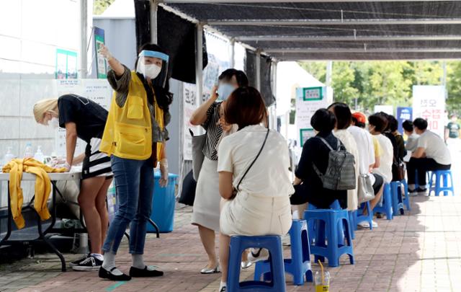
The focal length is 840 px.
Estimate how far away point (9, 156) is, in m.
8.414
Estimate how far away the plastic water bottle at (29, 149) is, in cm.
864.8
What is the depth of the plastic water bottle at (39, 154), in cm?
825.0
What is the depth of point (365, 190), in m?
9.844
